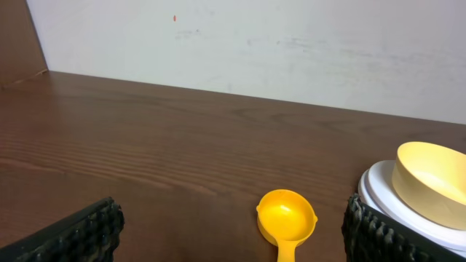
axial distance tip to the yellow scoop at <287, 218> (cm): 14
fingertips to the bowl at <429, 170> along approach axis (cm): 19
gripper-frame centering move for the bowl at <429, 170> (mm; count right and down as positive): 261, 113
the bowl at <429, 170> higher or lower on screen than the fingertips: higher
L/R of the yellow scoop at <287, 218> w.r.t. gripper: right
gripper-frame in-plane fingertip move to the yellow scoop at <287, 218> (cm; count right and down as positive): 6, 15
